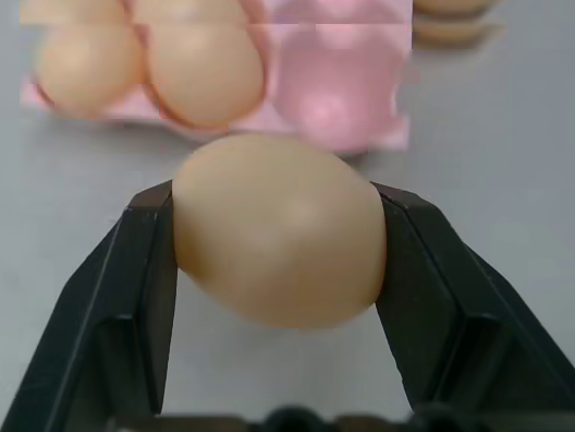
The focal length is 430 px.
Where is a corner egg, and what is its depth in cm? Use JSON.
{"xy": [205, 67], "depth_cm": 13.6}
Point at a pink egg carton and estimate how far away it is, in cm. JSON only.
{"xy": [329, 7], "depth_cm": 17.3}
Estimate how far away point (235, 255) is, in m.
0.081
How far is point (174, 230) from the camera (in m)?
0.090
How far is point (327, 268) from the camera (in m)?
0.080
